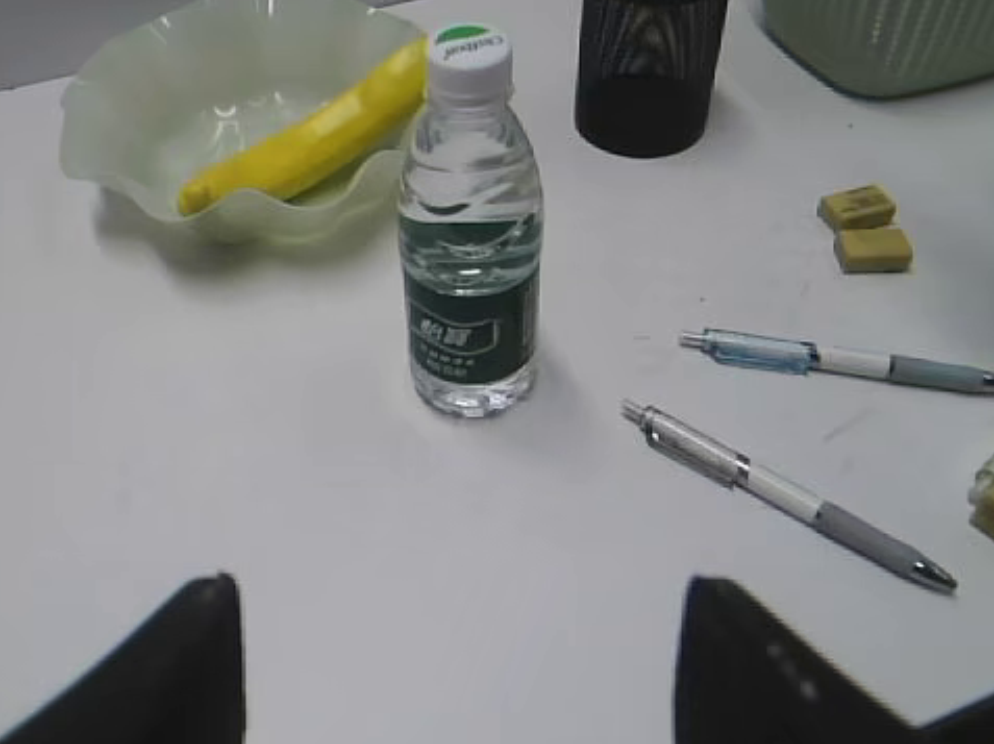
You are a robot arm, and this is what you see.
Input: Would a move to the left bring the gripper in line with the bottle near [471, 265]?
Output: no
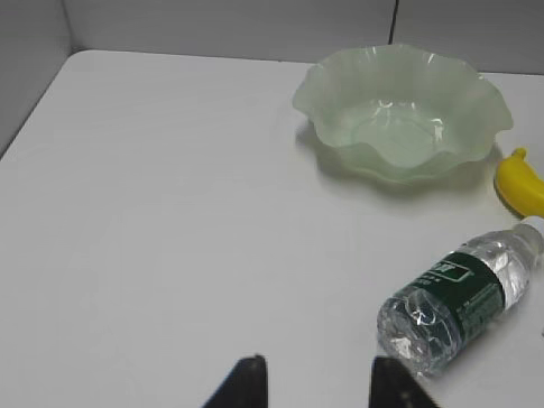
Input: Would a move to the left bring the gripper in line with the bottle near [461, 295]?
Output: no
